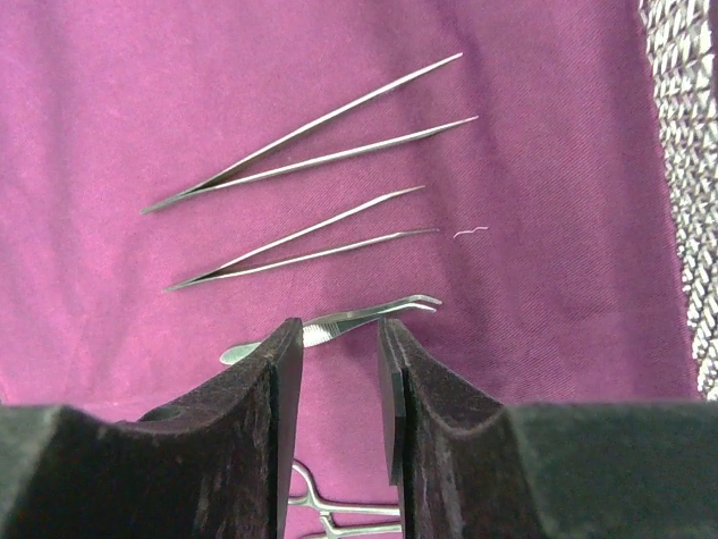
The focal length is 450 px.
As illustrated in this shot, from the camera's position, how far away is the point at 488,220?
136mm

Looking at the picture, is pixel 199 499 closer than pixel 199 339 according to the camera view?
Yes

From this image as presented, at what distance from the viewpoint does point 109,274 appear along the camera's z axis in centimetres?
20.1

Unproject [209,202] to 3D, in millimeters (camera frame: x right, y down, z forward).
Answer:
(-57, -26, 170)

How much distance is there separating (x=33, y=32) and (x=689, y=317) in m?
0.25

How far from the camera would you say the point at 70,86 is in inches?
6.93

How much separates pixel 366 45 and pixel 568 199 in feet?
0.24

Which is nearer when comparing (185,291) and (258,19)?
(258,19)

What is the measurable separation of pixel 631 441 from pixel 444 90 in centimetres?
11.7

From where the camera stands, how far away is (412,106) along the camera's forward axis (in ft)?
0.44

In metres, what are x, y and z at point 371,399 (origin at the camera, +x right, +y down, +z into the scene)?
(0.005, 0.050, 0.173)

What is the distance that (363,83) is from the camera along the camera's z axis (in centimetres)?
13.7

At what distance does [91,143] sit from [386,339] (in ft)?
0.49

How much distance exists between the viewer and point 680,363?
13.0 cm

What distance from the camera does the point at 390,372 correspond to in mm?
98

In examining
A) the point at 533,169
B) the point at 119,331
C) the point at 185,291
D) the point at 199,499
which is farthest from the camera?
the point at 119,331

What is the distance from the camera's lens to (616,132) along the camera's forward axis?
0.387 ft

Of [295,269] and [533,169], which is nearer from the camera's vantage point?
[533,169]

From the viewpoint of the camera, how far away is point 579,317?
0.14 meters

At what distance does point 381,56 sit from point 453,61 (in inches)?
0.85

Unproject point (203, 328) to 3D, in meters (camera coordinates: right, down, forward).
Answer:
(-0.067, 0.025, 0.192)

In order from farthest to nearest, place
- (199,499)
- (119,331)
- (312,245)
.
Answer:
(119,331) → (312,245) → (199,499)

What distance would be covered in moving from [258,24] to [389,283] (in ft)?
0.31
